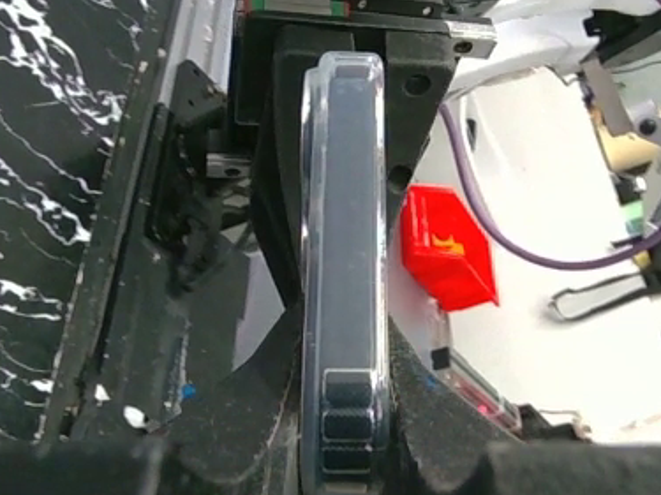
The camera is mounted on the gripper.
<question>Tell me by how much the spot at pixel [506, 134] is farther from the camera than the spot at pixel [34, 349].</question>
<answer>2408 mm</answer>
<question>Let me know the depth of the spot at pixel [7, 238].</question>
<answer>402 mm</answer>
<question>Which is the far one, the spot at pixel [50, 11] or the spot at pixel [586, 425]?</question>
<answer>The spot at pixel [586, 425]</answer>
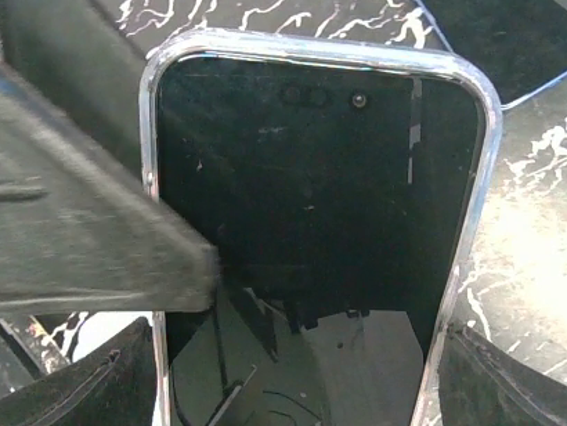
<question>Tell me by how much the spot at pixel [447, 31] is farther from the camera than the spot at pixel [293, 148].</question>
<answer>179 mm</answer>
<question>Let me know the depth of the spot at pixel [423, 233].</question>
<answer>128 mm</answer>
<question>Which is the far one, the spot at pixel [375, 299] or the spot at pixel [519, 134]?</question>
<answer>The spot at pixel [519, 134]</answer>
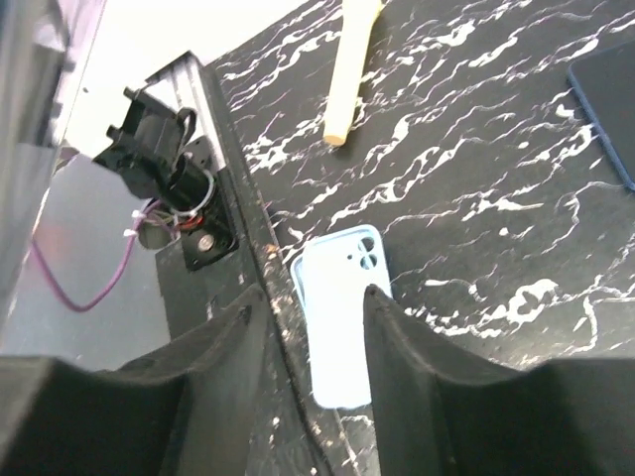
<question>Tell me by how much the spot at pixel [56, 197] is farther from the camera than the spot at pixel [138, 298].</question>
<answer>169 mm</answer>
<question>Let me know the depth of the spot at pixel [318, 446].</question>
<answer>322 mm</answer>
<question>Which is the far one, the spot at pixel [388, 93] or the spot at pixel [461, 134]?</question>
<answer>The spot at pixel [388, 93]</answer>
